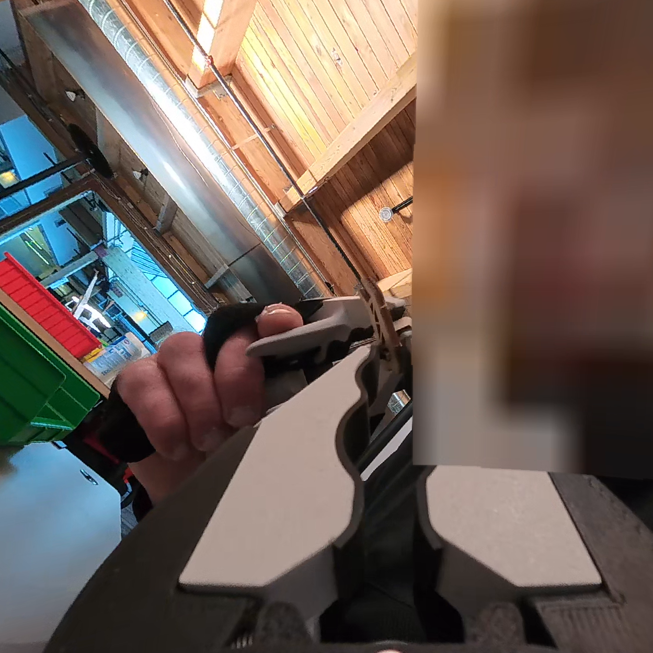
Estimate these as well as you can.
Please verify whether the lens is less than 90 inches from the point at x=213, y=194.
No
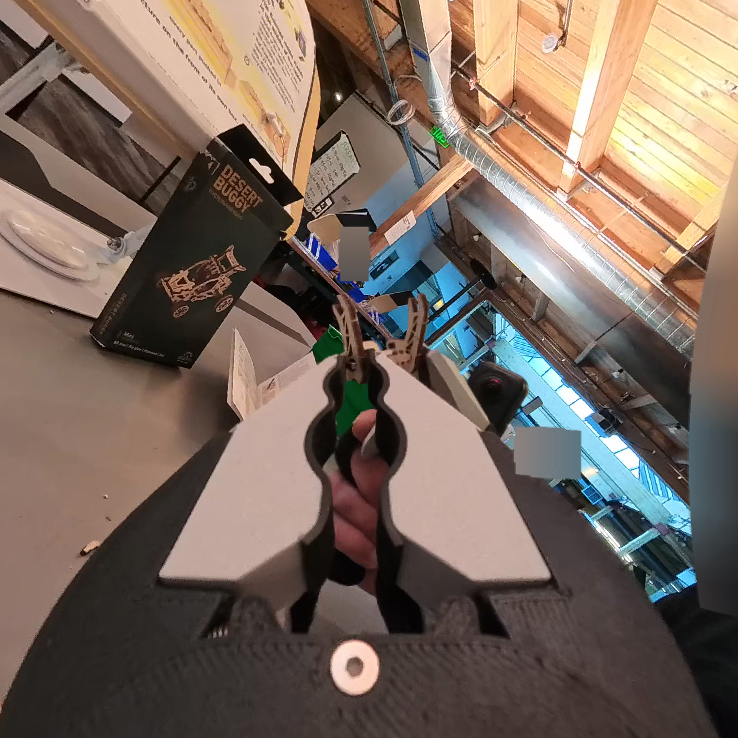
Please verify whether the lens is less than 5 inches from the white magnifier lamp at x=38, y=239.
No
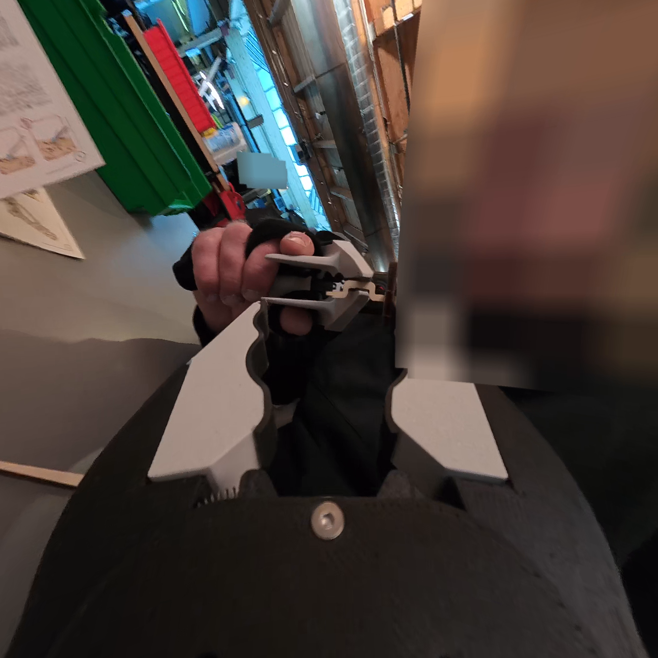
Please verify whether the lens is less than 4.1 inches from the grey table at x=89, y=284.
No
